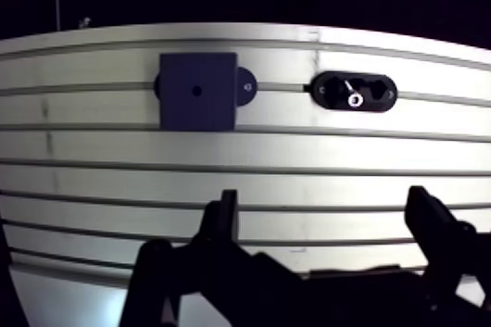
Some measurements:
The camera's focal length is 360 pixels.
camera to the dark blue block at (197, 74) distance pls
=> That's 0.331 m.
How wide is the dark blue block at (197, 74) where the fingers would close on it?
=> The dark blue block at (197, 74): about 0.074 m.
